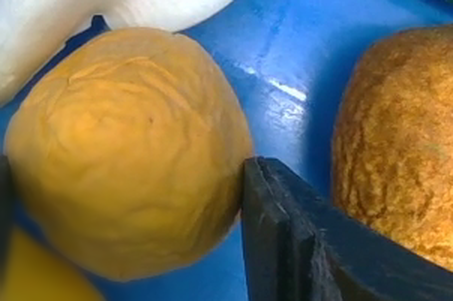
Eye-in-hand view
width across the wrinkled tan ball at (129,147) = 5.2 cm
